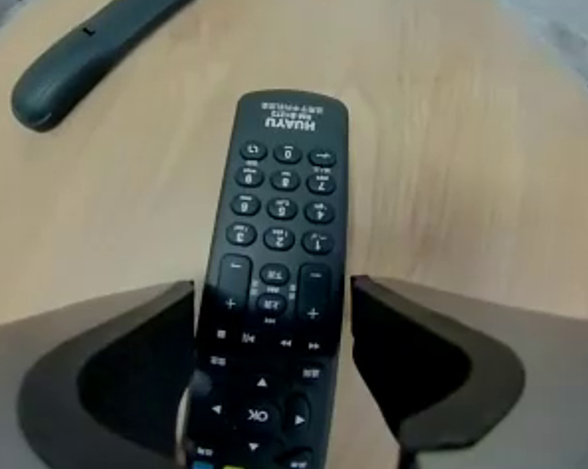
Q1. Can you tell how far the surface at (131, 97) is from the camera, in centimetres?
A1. 13.7 cm from the camera.

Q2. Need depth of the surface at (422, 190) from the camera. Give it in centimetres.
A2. Looks like 13.7 cm.

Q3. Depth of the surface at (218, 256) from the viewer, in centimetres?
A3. Close to 11.3 cm.

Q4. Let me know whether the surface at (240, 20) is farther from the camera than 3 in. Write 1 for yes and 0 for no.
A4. 1

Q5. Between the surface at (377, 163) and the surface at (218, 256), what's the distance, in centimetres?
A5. Straight line: 8.3 cm.

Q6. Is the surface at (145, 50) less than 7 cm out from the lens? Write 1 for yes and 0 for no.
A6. 0

